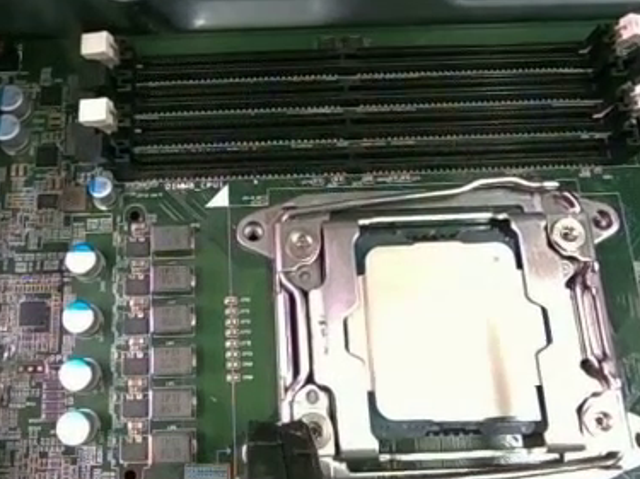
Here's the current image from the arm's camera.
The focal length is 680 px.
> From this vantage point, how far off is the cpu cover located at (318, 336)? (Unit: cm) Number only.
17.1
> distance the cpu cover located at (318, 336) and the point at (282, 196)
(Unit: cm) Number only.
4.0
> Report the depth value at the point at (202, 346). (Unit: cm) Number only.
17.3
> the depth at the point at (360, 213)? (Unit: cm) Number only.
18.3
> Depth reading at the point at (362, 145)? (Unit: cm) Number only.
19.0
